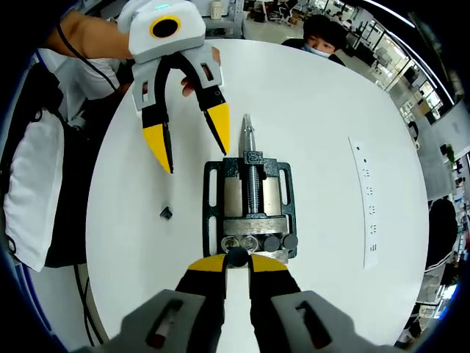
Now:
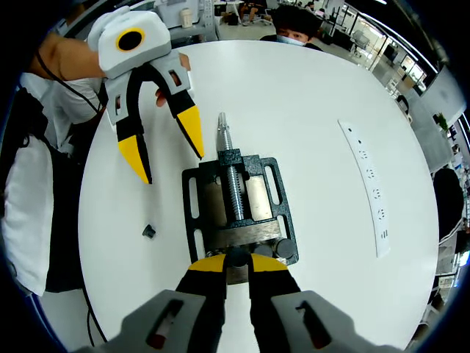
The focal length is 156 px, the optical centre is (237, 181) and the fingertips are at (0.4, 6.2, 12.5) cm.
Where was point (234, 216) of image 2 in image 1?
[250, 209]
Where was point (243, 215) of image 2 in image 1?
[258, 209]
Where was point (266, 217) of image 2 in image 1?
[276, 214]
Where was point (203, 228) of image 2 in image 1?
[219, 216]
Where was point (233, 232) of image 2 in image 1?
[247, 223]
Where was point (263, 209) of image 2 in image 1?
[274, 207]
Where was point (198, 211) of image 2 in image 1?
[216, 200]
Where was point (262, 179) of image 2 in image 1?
[277, 180]
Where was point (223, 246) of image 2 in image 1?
[238, 234]
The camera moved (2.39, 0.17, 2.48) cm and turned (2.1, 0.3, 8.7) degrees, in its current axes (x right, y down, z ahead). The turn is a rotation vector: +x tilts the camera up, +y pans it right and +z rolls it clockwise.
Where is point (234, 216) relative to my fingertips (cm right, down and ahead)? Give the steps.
Same point in image 1: (250, 209)
Lens distortion: small
Without the rotation = (250, 209) rotated by (-2.1, -0.3, -8.7) degrees = (254, 213)
Parallax in x = 254 − 234 = 20 px
Pixels from centre = 254 − 237 = 17 px
Depth = (focal length × move right − pixels from centre × move ahead) ÷ parallax = (156 × 2.39 − 17 × 2.48) ÷ 20 = (372.84 − 42.16) ÷ 20 = 330.68 ÷ 20 = 16.5 cm
Right of the camera = (x − centre x) × depth ÷ focal length = (234 − 237) × 16.5 ÷ 156 = -0.3 cm
Down from the camera = (y − centre y) × depth ÷ focal length = (216 − 181) × 16.5 ÷ 156 = 3.7 cm
From the fingertips = (right, down, depth) − fingertips = (-0.3, 3.7, 16.5) − (0.4, 6.2, 12.5) = (-0.7, -2.5, 4.0) cm
Between the fingers? no
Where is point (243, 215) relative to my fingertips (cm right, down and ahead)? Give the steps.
Same point in image 1: (258, 209)
Lens distortion: small
Without the rotation = (258, 209) rotated by (-2.1, -0.3, -8.7) degrees = (262, 211)
Parallax in x = 262 − 243 = 19 px
Pixels from centre = 262 − 237 = 25 px
Depth = (focal length × move right − pixels from centre × move ahead) ÷ parallax = (156 × 2.39 − 25 × 2.48) ÷ 19 = (372.84 − 62) ÷ 19 = 310.84 ÷ 19 = 16.4 cm
Right of the camera = (x − centre x) × depth ÷ focal length = (243 − 237) × 16.4 ÷ 156 = 0.6 cm
Down from the camera = (y − centre y) × depth ÷ focal length = (215 − 181) × 16.4 ÷ 156 = 3.6 cm
From the fingertips = (right, down, depth) − fingertips = (0.6, 3.6, 16.4) − (0.4, 6.2, 12.5) = (0.2, -2.6, 3.9) cm
Between the fingers? no
